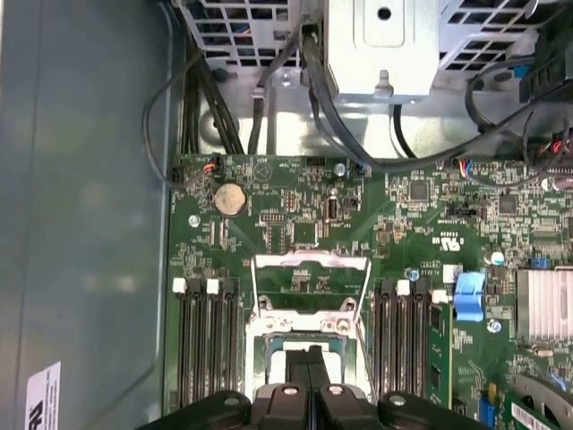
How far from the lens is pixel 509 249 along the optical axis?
228 mm

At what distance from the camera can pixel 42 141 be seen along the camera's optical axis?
116 mm

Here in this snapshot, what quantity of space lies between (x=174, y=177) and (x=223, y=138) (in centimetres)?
4.4

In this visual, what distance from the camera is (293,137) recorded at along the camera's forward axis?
24.8 cm

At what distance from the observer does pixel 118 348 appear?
17.2cm

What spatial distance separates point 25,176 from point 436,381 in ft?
0.73

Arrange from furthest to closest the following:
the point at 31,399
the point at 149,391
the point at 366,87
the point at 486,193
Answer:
the point at 486,193, the point at 149,391, the point at 366,87, the point at 31,399

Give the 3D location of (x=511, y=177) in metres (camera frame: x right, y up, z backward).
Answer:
(0.149, 0.027, -0.231)

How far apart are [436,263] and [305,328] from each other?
94mm

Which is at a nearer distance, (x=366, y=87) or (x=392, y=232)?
(x=366, y=87)

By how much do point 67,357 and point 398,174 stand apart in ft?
0.67

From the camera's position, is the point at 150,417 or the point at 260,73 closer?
the point at 150,417

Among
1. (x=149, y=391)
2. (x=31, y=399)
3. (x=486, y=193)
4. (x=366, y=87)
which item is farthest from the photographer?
(x=486, y=193)

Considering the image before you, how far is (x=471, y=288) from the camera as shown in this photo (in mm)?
222

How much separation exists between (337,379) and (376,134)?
0.16 meters

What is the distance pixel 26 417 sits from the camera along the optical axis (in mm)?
112

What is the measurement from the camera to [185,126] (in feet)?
0.81

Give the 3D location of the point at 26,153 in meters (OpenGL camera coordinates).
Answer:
(-0.080, 0.020, -0.109)

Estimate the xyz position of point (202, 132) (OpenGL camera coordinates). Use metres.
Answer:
(-0.058, 0.061, -0.252)

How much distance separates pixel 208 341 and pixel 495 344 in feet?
0.60

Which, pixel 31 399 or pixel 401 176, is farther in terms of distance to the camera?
pixel 401 176

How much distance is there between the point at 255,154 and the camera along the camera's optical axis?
249 mm

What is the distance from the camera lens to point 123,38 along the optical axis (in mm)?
170
